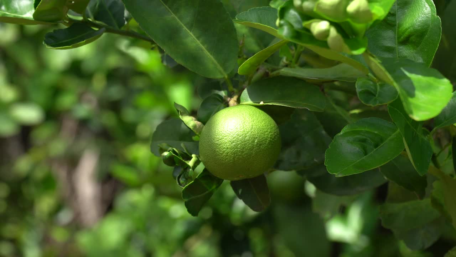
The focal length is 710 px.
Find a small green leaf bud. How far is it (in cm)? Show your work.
Location: (337, 41)
Opposite edges: (329, 29), (347, 53)
Size in pixels = √((347 - 329)² + (53 - 29)²) = 30 px
Actual size ≈ 1.6 cm
Depth = focal length × actual size / size in pixels = 710 × 1.6 / 30 = 37.9 cm
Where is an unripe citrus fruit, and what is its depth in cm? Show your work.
Location: (239, 142)
Opposite edges: (200, 155), (278, 131)
Size in pixels = √((278 - 200)² + (155 - 131)²) = 82 px
Actual size ≈ 5.0 cm
Depth = focal length × actual size / size in pixels = 710 × 5.0 / 82 = 43.3 cm
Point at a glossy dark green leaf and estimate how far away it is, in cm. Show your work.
Location: (322, 73)
Opposite edges: (272, 73), (363, 73)
Size in pixels = 363 - 272 = 91 px
Actual size ≈ 5.6 cm
Depth = focal length × actual size / size in pixels = 710 × 5.6 / 91 = 43.7 cm
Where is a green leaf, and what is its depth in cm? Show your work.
Location: (273, 31)
Opposite edges: (239, 14), (368, 71)
Size in pixels = √((368 - 239)² + (71 - 14)²) = 141 px
Actual size ≈ 8.0 cm
Depth = focal length × actual size / size in pixels = 710 × 8.0 / 141 = 40.3 cm
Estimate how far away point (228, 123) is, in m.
0.435
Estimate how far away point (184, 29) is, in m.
0.461
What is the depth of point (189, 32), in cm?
46.3
